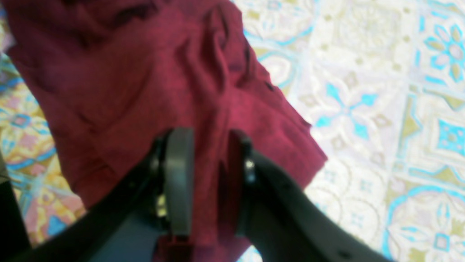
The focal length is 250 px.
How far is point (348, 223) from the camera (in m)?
0.193
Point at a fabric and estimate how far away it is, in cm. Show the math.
Location: (86, 94)
Opposite edges: (62, 170), (254, 52)
Size in pixels = sqrt((254 - 62)^2 + (170 - 52)^2) = 225 px
Real size ≈ 18.4 cm
Distance = focal length * real size / size in pixels = 250 * 18.4 / 225 = 20.4 cm
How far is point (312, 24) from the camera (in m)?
0.235
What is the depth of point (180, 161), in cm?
9.1
